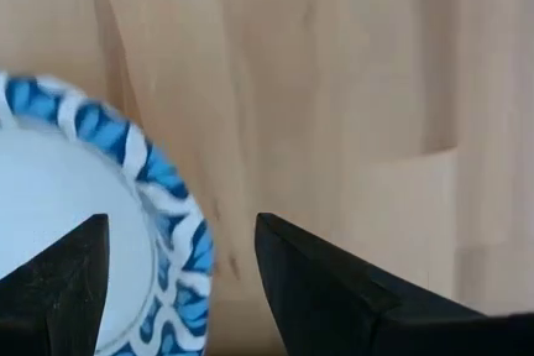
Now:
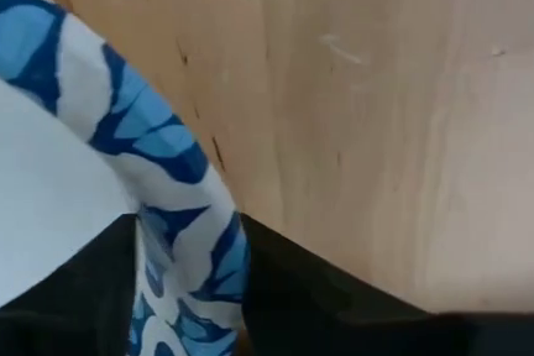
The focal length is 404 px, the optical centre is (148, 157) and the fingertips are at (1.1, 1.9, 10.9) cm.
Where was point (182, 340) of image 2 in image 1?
[179, 312]
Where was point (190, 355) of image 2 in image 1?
[184, 321]
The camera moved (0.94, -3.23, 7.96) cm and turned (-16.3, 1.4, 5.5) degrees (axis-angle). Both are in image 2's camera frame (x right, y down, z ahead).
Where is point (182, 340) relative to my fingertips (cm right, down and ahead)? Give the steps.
Same point in image 1: (179, 312)
Lens distortion: small
Corrected for the turn = (179, 312) rotated by (16.3, -1.4, -5.5) degrees = (176, 187)
Parallax in y = 187 - 340 = -153 px
Pixels from centre = 187 - 157 = 30 px
Depth = (focal length × move down - pixels from centre × move ahead) / parallax = (404 × (-3.23) - 30 × 7.96) / (-153) = (-1304.92 - 238.8) / (-153) = -1543.72 / (-153) = 10.1 cm
Right of the camera = (x - centre x) × depth / focal length = (182 - 148) × 10.1 / 404 = 0.8 cm
Down from the camera = (y - centre y) × depth / focal length = (340 - 157) × 10.1 / 404 = 4.6 cm
Offset = (right, down, depth) - fingertips = (0.8, 4.6, 10.1) - (1.1, 1.9, 10.9) = (-0.3, 2.7, -0.8) cm
Is that point where the fingertips would close? no
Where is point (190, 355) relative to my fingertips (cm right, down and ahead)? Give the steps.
Same point in image 1: (184, 321)
Lens distortion: small
Corrected for the turn = (184, 321) rotated by (16.3, -1.4, -5.5) degrees = (181, 195)
Parallax in y = 195 - 355 = -160 px
Pixels from centre = 195 - 157 = 38 px
Depth = (focal length × move down - pixels from centre × move ahead) / parallax = (404 × (-3.23) - 38 × 7.96) / (-160) = (-1304.92 - 302.48) / (-160) = -1607.4 / (-160) = 10.0 cm
Right of the camera = (x - centre x) × depth / focal length = (190 - 148) × 10.0 / 404 = 1.0 cm
Down from the camera = (y - centre y) × depth / focal length = (355 - 157) × 10.0 / 404 = 4.9 cm
Offset = (right, down, depth) - fingertips = (1.0, 4.9, 10.0) - (1.1, 1.9, 10.9) = (-0.1, 3.0, -0.9) cm
Is that point where the fingertips would close? no
